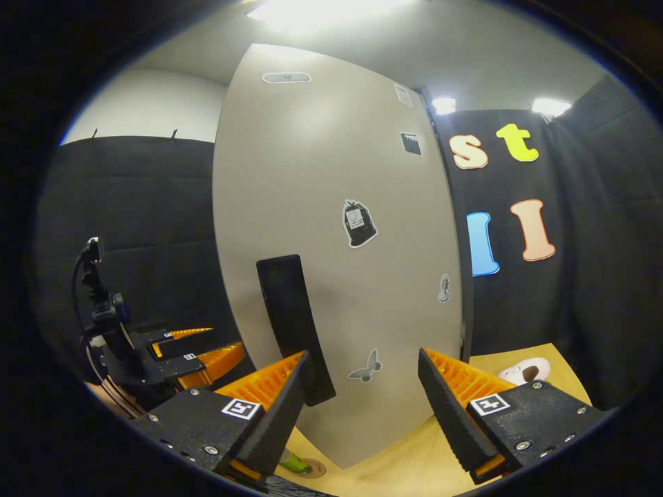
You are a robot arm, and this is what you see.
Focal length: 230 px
Depth-wise, point <197, 299> or point <233, 143>: which comes first?
Answer: Point <233, 143>.
Find the depth of point <431, 106>. A rough figure will do.
Answer: 32 cm.
Find out if point <479, 120> is farther than 30 cm from the camera
(yes/no)
Answer: Yes.
Point <507, 270> is how far from the camera? A rough figure will do.
Answer: 68 cm.
How far would I have to move to get from point <431, 106> to point <197, 299> in a straight line? A rough figure will do.
Answer: 112 cm.
Of point <268, 96> and point <514, 122>, which lies nearer to the camera?
Answer: Point <268, 96>.
